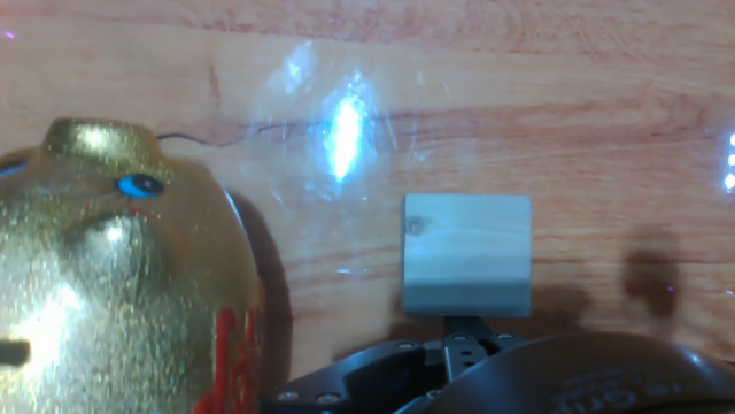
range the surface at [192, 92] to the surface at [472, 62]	14 cm.
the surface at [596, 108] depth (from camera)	25 cm.
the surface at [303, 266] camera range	25 cm.
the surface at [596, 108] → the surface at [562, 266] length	8 cm.
